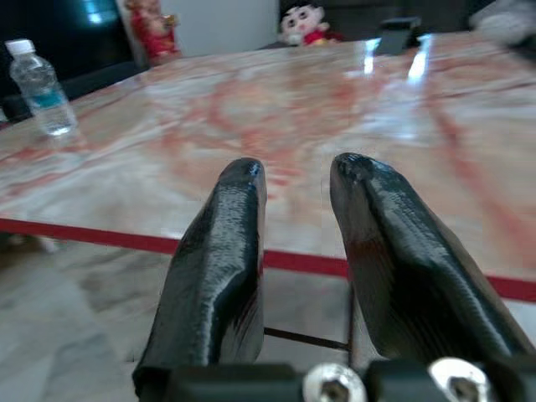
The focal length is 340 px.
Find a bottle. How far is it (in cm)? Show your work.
Position in the image: (32, 73)
Endpoints: (22, 95), (55, 76)
Span in the image = √((55 - 22)² + (95 - 76)²) = 38 px
Actual span ≈ 6.0 cm
Distance from the camera = focal length × actual span / span in the image = 340 × 6.0 / 38 = 53.7 cm
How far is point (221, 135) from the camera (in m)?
0.430
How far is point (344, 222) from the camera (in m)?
0.092
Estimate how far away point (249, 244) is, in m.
0.061
